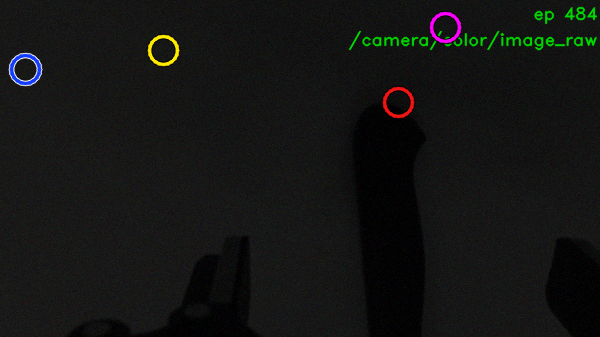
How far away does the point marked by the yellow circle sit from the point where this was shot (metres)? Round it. 0.18 meters
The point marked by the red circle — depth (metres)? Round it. 0.19 meters
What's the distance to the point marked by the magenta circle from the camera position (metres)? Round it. 0.19 meters
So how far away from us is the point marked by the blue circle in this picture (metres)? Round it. 0.18 meters
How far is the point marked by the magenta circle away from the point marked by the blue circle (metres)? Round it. 0.14 meters
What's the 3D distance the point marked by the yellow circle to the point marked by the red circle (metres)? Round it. 0.08 meters
